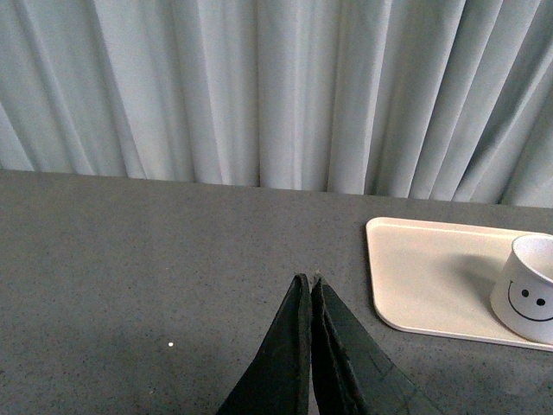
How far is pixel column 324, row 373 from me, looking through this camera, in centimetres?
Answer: Pixel column 324, row 373 sits about 7.9 cm away.
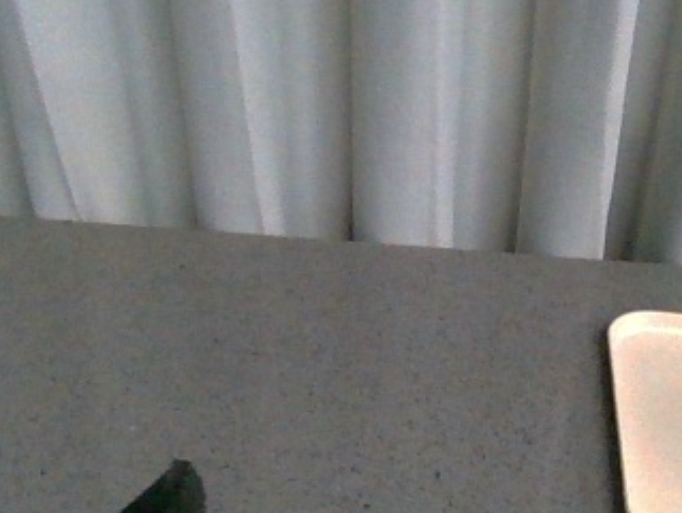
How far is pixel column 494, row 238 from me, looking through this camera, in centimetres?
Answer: Pixel column 494, row 238 sits about 71.2 cm away.
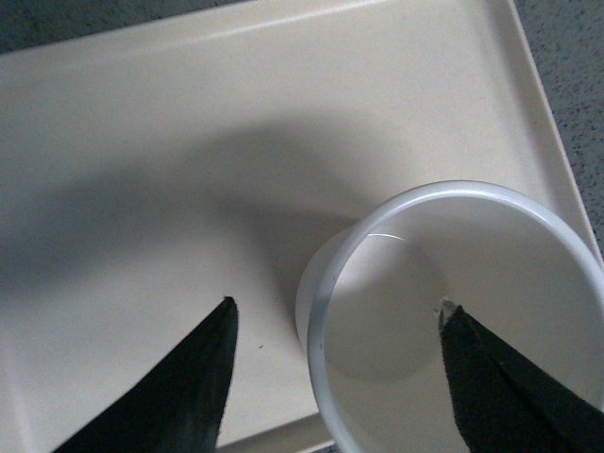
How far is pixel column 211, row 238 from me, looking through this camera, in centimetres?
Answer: Pixel column 211, row 238 sits about 18.3 cm away.
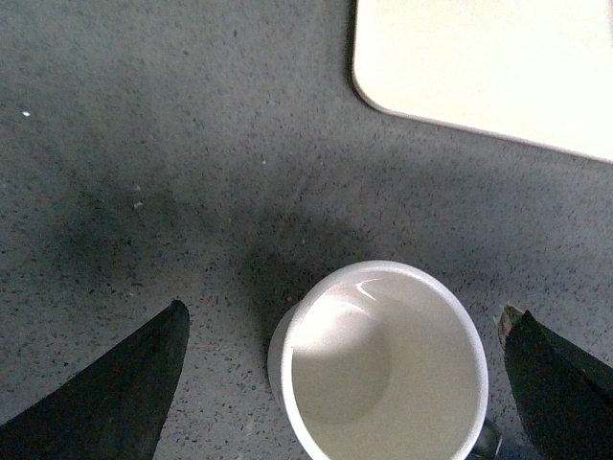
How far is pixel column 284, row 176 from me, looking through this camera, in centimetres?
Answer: Pixel column 284, row 176 sits about 26.8 cm away.
